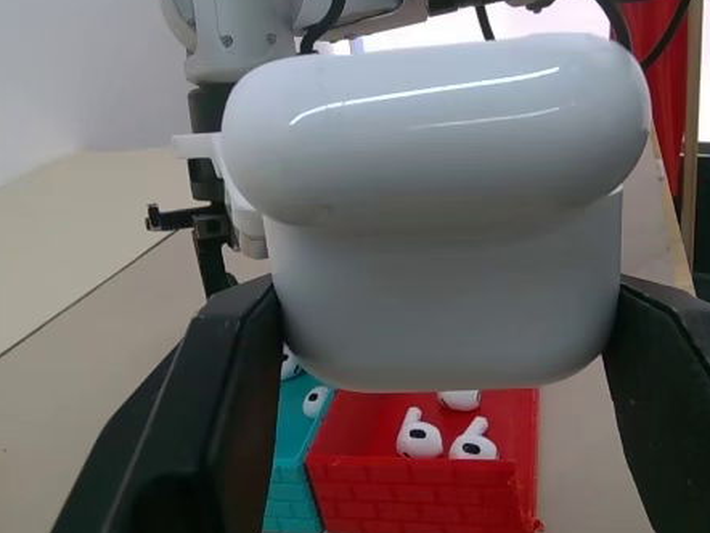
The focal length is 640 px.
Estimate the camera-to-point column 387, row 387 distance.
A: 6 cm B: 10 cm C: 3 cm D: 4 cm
B
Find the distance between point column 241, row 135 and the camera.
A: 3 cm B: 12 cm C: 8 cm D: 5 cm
C
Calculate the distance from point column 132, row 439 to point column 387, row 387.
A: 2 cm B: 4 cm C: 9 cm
B
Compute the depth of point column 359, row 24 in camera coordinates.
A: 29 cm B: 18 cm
A
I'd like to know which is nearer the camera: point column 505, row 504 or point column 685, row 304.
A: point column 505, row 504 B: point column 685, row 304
B
